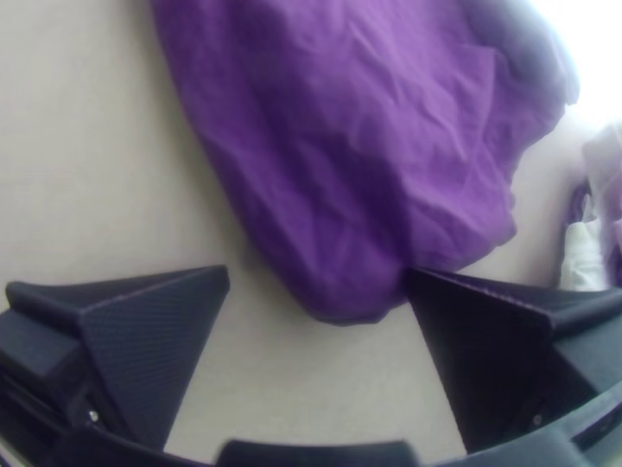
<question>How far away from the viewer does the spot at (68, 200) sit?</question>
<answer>Roughly 105 mm.</answer>
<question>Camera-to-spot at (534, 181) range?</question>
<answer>I'd say 174 mm.</answer>
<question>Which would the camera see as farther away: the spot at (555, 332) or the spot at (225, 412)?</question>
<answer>The spot at (225, 412) sits farther back.</answer>
